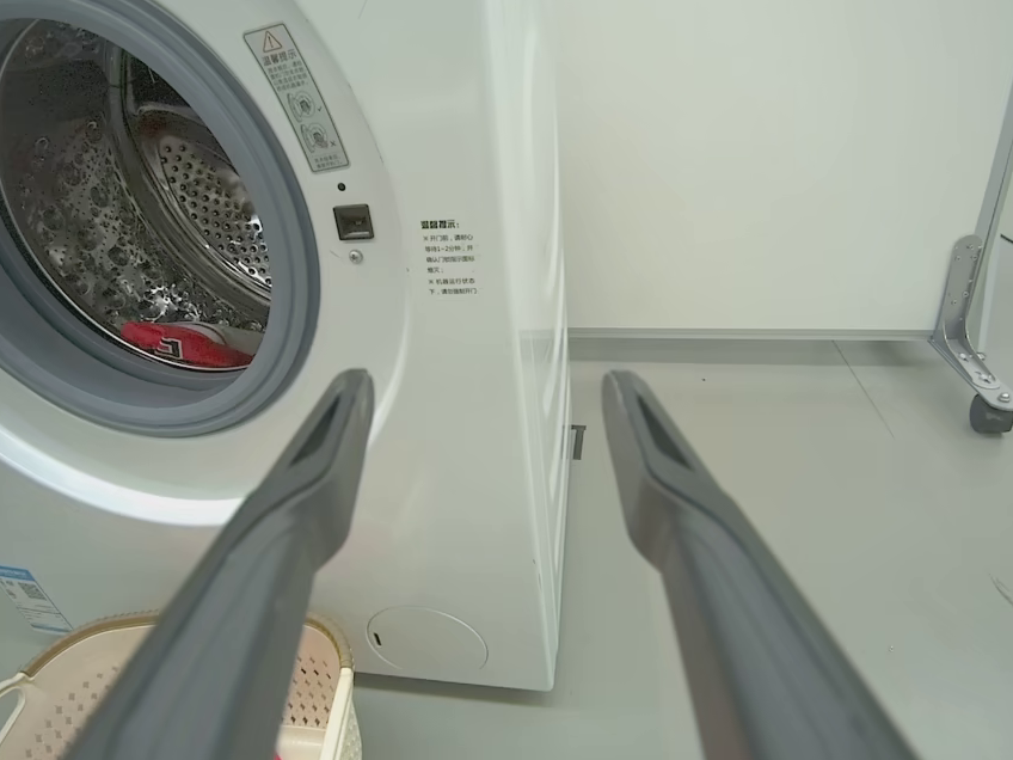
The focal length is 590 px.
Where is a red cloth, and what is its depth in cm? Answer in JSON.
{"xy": [175, 342], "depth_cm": 50.5}
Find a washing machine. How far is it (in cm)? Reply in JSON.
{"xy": [143, 139], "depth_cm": 69.3}
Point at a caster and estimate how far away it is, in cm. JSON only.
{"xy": [993, 422], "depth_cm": 73.6}
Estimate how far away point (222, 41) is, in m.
0.298
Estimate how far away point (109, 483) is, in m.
0.483
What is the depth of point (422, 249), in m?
0.315
